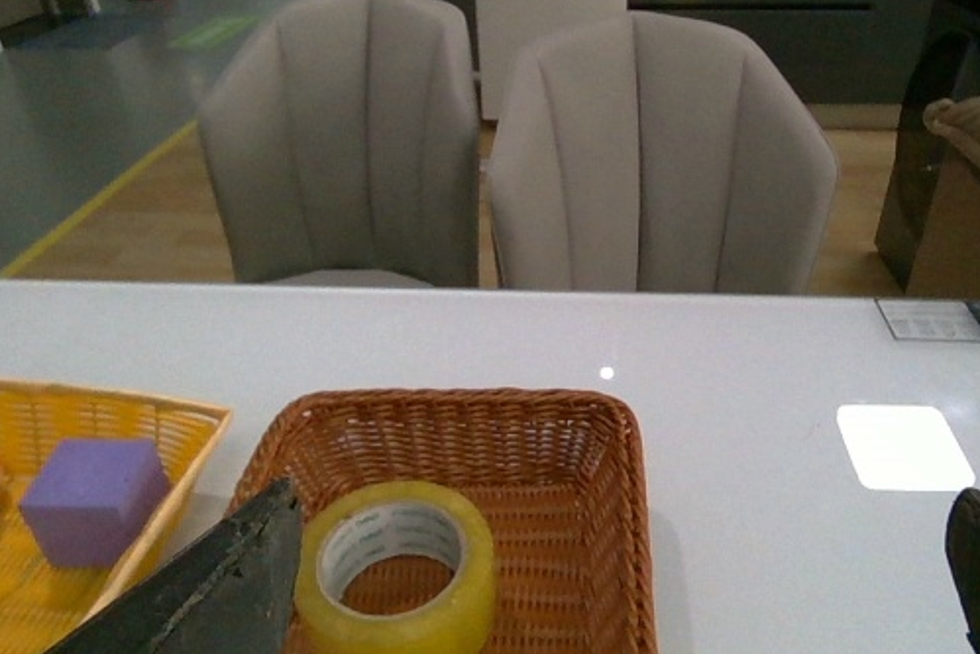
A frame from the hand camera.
camera view, up or down, to get the fingers pointed at the basket @ [611, 637]
Go down to aim at the basket @ [611, 637].
gripper pushed 50cm where it points... still short of the basket @ [611, 637]? Reply YES or NO.
NO
